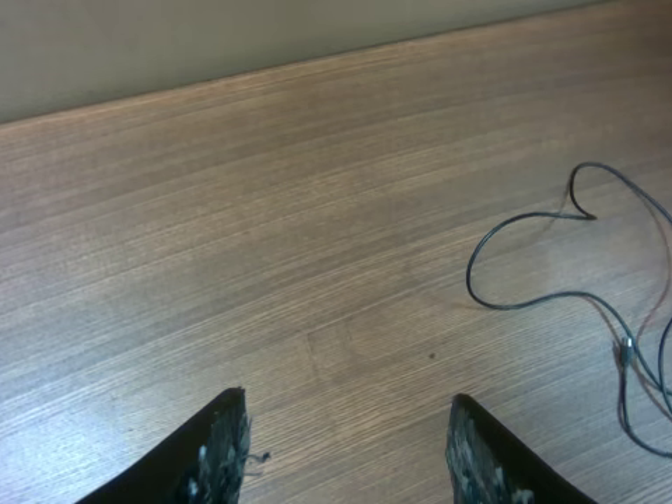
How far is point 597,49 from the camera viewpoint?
1.807 feet

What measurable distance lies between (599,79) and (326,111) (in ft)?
1.12

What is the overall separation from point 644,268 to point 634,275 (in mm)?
15

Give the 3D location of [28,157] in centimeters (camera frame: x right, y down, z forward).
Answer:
(-28.7, -8.8, 43.2)

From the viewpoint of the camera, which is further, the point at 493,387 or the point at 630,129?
the point at 630,129

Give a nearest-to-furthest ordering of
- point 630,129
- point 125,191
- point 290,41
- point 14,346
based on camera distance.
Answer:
point 14,346 < point 125,191 < point 290,41 < point 630,129

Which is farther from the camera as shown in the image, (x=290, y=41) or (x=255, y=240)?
(x=290, y=41)

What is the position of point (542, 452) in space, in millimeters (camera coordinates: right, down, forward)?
(182, 177, 390)

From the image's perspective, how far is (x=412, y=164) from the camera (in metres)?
0.47

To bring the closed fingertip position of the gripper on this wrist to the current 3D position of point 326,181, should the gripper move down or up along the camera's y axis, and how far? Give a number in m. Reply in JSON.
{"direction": "up", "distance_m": 0.104}

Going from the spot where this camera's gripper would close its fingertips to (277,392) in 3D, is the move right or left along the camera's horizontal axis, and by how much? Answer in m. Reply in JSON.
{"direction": "left", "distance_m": 0.052}

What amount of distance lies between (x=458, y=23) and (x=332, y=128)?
219 mm

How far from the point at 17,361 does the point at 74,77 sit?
10.21 inches

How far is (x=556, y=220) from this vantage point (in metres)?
0.47

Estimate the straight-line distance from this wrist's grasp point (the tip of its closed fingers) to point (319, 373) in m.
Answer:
0.31

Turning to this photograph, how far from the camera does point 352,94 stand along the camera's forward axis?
491 mm

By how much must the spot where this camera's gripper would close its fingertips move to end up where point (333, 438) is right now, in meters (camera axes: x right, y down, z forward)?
(-0.004, 0.122, 0.283)

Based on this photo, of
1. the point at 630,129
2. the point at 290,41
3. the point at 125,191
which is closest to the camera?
the point at 125,191

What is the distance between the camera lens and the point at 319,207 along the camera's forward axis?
444 millimetres

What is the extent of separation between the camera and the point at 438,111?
49.5 centimetres

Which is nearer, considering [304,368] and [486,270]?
[304,368]

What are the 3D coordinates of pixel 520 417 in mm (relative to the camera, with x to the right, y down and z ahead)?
(165, 148, 398)

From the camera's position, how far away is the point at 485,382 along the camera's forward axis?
15.94 inches

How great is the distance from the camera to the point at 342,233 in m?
0.44

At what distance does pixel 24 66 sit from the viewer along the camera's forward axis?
1.322ft

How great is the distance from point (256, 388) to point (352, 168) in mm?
230

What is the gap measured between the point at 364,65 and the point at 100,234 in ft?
1.06
